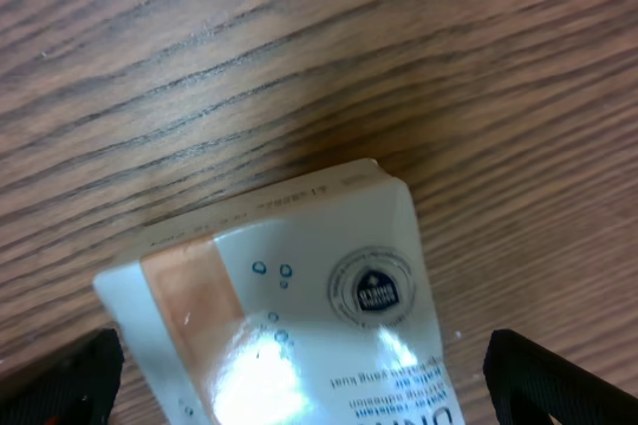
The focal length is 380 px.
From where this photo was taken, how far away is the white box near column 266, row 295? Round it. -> Around 9 cm.
